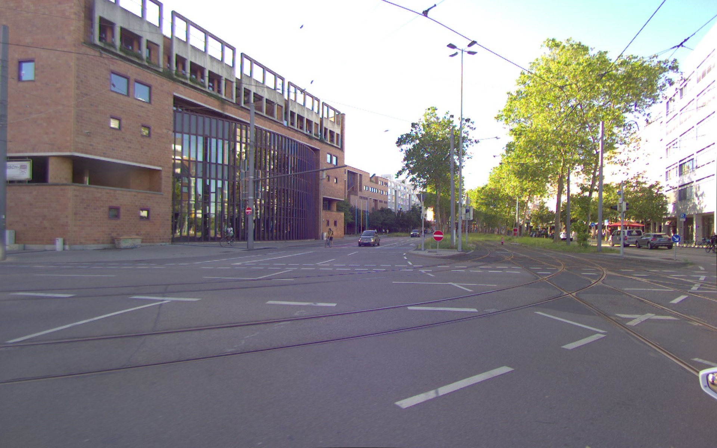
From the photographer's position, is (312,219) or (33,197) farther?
(312,219)

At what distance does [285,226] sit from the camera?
42.5 m

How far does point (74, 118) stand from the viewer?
84.2 feet

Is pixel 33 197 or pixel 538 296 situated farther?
pixel 33 197

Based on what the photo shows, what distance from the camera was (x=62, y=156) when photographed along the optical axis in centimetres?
2631

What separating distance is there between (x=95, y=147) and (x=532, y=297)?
30.8 meters

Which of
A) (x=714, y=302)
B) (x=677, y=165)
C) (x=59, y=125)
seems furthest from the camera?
(x=677, y=165)

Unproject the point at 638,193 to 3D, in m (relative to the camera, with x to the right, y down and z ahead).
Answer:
(40.11, -4.65, 53.24)

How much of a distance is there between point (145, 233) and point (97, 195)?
15.3 ft

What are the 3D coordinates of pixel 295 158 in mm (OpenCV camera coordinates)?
(-7906, -7847, 44238)

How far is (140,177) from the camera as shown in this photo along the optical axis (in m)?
32.0

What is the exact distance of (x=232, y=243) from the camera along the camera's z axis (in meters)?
29.8

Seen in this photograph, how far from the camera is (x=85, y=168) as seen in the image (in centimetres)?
3183

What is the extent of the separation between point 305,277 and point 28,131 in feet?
93.4

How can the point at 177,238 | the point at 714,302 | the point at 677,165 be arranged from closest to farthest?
the point at 714,302 < the point at 177,238 < the point at 677,165

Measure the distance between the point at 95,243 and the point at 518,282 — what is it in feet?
92.8

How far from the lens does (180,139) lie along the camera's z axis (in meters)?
33.4

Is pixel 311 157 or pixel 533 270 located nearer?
pixel 533 270

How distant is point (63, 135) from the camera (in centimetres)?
2561

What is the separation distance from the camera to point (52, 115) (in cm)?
2579

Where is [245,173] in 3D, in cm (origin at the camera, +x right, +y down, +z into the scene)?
(-978, -438, 3115)

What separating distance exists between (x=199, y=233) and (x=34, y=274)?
25480 mm

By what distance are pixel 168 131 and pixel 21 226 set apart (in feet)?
41.0
